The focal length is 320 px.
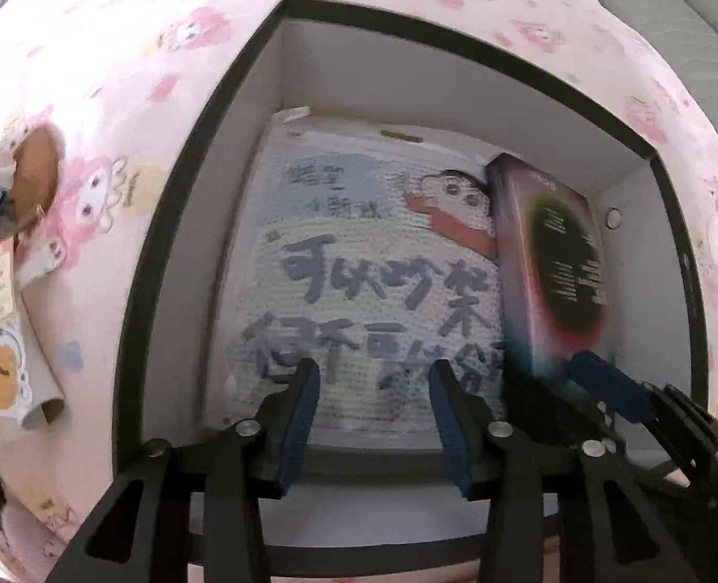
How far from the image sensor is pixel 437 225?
164 mm

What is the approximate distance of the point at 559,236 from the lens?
0.556 feet

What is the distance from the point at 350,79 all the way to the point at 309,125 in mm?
39

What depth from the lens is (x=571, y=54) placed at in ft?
0.907

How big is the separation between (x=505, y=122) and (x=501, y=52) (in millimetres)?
56

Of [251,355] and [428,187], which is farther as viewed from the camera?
[428,187]

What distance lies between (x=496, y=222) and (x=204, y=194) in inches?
5.98

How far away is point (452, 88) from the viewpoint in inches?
6.41

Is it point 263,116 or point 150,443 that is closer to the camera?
point 150,443

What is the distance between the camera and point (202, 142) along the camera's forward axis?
0.286 feet

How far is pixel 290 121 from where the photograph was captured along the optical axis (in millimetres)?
168

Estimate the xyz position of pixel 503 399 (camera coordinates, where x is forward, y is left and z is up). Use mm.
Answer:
(149, -75, -56)

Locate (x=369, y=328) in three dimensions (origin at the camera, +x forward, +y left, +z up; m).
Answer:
(0.144, -0.005, -0.017)

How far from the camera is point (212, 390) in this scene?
124 millimetres

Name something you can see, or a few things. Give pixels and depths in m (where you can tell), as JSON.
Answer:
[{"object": "pink cartoon-print cloth", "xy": [111, 102]}, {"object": "black-rimmed box", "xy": [164, 259], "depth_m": 0.074}, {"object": "cartoon sheet", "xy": [363, 280], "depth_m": 0.149}, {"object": "dark printed packet", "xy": [556, 269], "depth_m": 0.161}]

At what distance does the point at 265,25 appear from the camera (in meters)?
0.104

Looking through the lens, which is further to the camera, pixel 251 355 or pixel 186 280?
pixel 251 355

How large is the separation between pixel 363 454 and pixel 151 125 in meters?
0.240
